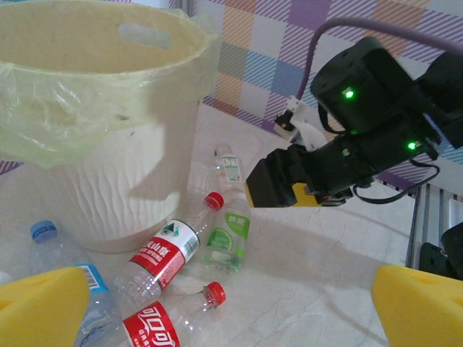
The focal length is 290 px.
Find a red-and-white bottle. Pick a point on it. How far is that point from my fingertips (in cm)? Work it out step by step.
Where the fingertips would meet: at (229, 281), depth ≈ 9.3 cm
Red-and-white bottle: at (148, 272), depth ≈ 36.5 cm
Ahead = object depth - fingertip depth = 36.5 - 9.3 = 27.2 cm
Right of the fingertips ≈ -10.2 cm
Down from the fingertips ≈ 9.2 cm
Total distance = √(ahead² + right² + down²) = √(27.2² + (-10.2)² + 9.2²) = 30.5 cm
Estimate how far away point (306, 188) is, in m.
0.311
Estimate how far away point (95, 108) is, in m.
0.262
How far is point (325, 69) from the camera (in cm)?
27.0
